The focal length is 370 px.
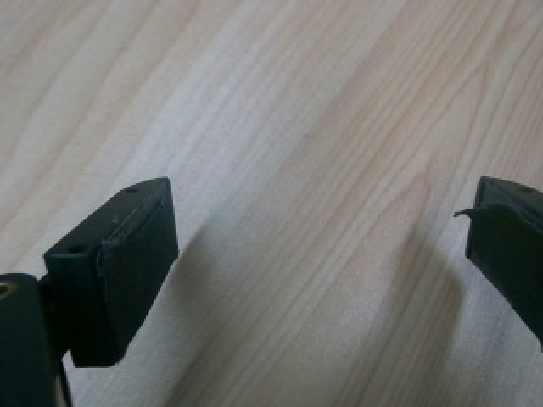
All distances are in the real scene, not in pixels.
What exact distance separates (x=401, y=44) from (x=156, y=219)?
0.352 ft

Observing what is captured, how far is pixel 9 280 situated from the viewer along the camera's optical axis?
67mm

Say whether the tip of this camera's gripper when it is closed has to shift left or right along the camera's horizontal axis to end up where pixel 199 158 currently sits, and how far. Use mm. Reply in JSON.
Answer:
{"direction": "left", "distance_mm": 40}

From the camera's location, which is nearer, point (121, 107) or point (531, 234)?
point (531, 234)

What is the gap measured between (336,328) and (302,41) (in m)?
0.100

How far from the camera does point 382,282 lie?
103 millimetres

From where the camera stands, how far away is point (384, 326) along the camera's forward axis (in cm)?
9.8

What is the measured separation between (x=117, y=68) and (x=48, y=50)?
2.7 centimetres

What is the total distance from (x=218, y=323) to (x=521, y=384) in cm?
8.2

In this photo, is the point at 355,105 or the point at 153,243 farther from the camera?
the point at 355,105

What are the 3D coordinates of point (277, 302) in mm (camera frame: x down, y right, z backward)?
(27, 2, -102)

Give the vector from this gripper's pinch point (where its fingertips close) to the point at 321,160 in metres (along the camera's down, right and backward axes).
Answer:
(-0.016, -0.001, -0.006)

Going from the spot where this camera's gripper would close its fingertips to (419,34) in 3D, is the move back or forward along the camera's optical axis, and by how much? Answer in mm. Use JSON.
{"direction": "forward", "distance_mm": 23}

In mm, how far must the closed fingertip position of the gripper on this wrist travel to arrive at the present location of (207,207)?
36

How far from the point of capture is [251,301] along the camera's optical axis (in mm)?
102

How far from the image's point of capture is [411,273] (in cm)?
10.3

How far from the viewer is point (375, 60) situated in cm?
13.0

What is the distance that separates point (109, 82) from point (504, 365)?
14.9cm

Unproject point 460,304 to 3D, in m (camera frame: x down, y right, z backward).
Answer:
(0.028, 0.053, -0.100)

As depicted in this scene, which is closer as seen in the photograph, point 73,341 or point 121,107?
point 73,341

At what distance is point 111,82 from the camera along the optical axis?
129mm

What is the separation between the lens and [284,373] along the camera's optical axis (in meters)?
0.095

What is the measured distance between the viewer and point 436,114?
0.399 ft

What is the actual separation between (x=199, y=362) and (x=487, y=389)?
75 millimetres

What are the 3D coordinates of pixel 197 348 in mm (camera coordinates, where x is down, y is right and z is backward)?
(38, -19, -98)
